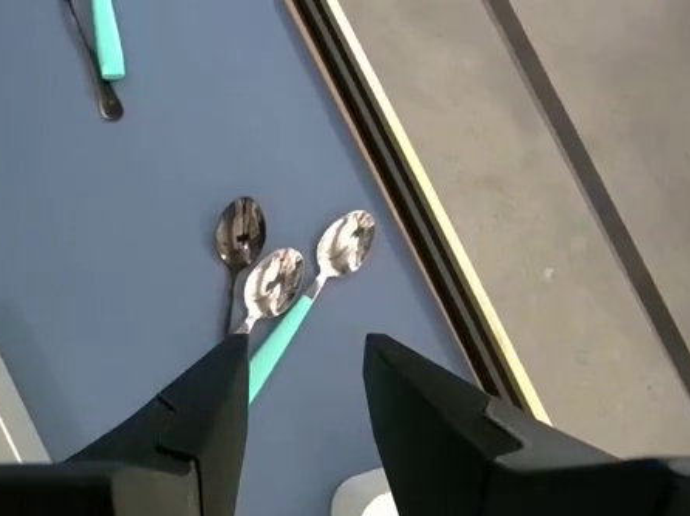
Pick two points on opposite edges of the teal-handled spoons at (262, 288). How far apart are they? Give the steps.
Actual size: about 4.2 cm
Opposite edges: (242, 285), (296, 295)
Apparent size = sqrt((296 - 242)^2 + (295 - 285)^2) = 55 px
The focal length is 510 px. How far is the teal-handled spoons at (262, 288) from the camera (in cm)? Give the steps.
Distance from the camera = focal length * actual size / apparent size = 510 * 4.2 / 55 = 38.9 cm
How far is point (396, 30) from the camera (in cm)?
144.1
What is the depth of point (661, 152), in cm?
155.3
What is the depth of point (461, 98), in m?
1.436
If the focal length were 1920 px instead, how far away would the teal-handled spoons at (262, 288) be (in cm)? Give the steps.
Distance from the camera = focal length * actual size / apparent size = 1920 * 4.2 / 55 = 146.6 cm
